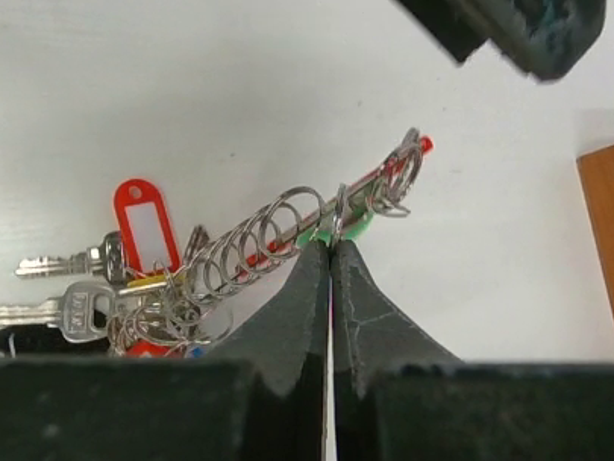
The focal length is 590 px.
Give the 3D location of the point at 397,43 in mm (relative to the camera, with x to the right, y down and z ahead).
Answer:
(54, -110, 340)

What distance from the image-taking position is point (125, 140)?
0.884 ft

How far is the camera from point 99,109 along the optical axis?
0.267 meters

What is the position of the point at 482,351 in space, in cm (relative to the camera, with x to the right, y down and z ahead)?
(9.7, 6.6, 32.8)

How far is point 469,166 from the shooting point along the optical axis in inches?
13.62

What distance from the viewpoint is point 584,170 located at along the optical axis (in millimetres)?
378

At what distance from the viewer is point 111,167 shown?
265 millimetres

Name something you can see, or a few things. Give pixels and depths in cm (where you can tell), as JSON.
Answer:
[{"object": "red tag", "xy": [138, 225], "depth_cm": 26.4}, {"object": "keyring", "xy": [340, 211]}]

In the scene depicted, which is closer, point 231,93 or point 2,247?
point 2,247

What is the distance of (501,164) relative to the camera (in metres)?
0.356

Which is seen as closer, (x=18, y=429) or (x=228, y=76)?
(x=18, y=429)

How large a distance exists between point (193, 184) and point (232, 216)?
0.93 inches

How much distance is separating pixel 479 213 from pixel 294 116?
12.4 centimetres

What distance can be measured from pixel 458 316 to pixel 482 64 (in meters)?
0.160

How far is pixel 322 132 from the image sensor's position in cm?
31.0

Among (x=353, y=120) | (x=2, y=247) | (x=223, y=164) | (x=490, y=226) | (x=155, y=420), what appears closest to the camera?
(x=155, y=420)

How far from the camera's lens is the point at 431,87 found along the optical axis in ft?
1.129

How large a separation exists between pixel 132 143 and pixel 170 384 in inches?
9.90
